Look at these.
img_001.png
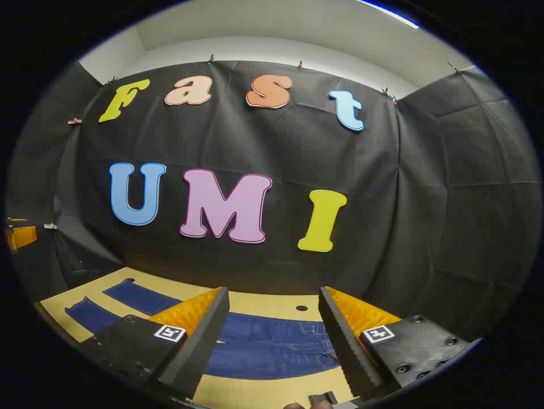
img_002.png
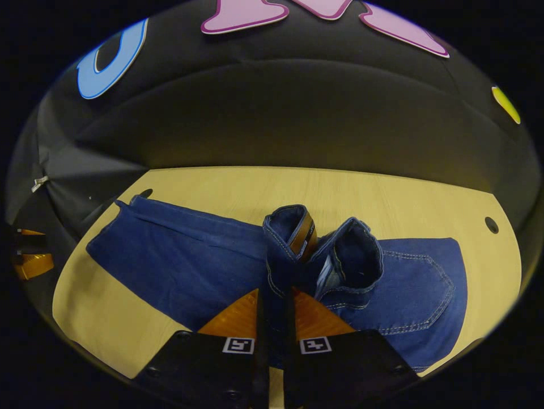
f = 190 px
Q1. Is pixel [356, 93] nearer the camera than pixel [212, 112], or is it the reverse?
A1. pixel [356, 93]

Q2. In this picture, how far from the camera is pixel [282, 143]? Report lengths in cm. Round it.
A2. 33

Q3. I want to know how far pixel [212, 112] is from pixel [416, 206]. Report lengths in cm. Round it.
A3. 41

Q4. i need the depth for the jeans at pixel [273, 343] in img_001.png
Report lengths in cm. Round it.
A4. 39

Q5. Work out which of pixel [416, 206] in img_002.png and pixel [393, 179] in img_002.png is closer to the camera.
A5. pixel [416, 206] in img_002.png

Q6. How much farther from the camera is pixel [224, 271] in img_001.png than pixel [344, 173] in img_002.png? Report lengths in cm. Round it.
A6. 38

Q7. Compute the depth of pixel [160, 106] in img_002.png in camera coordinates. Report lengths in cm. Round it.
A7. 26

